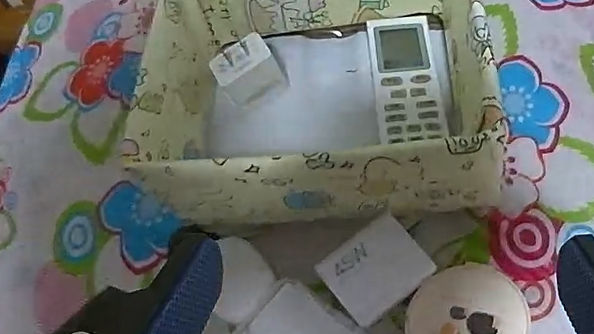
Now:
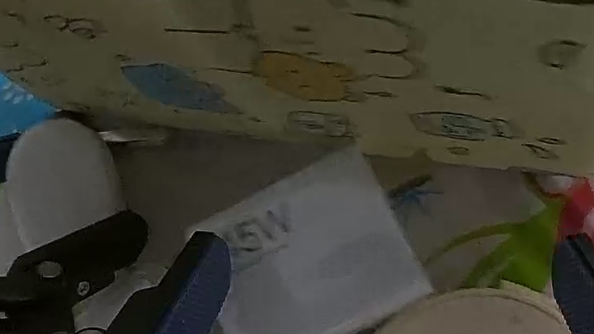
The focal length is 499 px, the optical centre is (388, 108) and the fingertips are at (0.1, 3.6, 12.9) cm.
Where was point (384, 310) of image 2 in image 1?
[414, 286]
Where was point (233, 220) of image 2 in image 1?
[338, 257]
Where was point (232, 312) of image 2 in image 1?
[346, 300]
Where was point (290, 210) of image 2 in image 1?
[364, 246]
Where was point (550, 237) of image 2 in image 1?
[485, 238]
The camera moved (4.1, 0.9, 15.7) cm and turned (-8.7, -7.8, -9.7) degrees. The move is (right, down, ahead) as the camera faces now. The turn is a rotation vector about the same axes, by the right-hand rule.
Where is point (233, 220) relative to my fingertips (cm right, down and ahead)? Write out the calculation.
Match in image 1: (338, 257)
Lens distortion: small
Without the rotation = (338, 257) rotated by (8.7, 7.8, 9.7) degrees = (389, 173)
Shift in x = 389 - 233 = 156 px
Pixels from centre = 389 - 388 = 1 px
Depth = (focal length · move right - pixels from centre · move ahead) / shift = (499 · 4.1 - 1 · 15.7) / 156 = (2045.9 - 15.7) / 156 = 2030.2 / 156 = 13.0 cm
Right of the camera ≈ -4.2 cm
Down from the camera ≈ 3.1 cm
Offset = (right, down, depth) - fingertips = (-4.2, 3.1, 13.0) - (0.1, 3.6, 12.9) = (-4.3, -0.5, 0.1) cm
Is that point where the fingertips would close? maybe
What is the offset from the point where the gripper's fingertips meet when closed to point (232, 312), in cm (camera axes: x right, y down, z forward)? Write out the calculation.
Match in image 1: (346, 300)
Lens distortion: large, but it has little effect on this depth
Without the rotation = (346, 300) rotated by (8.7, 7.8, 9.7) degrees = (390, 213)
Shift in x = 390 - 232 = 158 px
Pixels from centre = 390 - 388 = 2 px
Depth = (focal length · move right - pixels from centre · move ahead) / shift = (499 · 4.1 - 2 · 15.7) / 158 = (2045.9 - 31.4) / 158 = 2014.5 / 158 = 12.8 cm
Right of the camera ≈ -4.4 cm
Down from the camera ≈ 5.8 cm
Offset = (right, down, depth) - fingertips = (-4.4, 5.8, 12.8) - (0.1, 3.6, 12.9) = (-4.5, 2.2, -0.1) cm
Is that point where the fingertips would close? no
